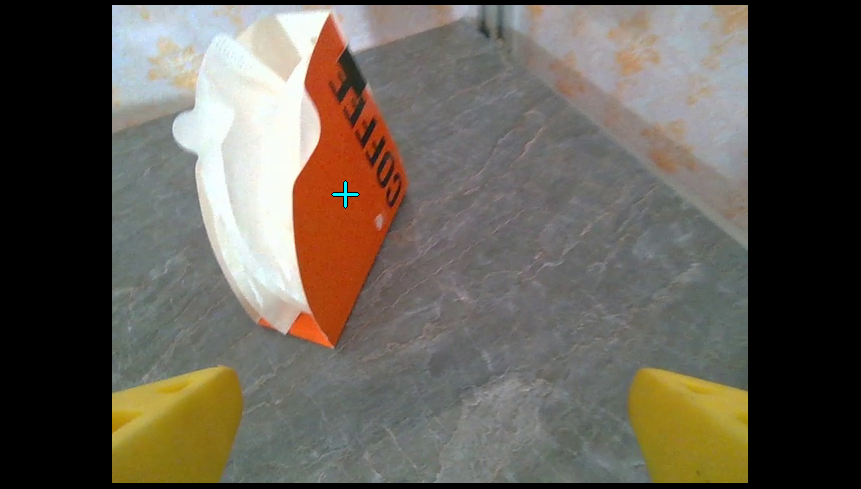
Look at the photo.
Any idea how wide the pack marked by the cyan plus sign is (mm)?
121 mm
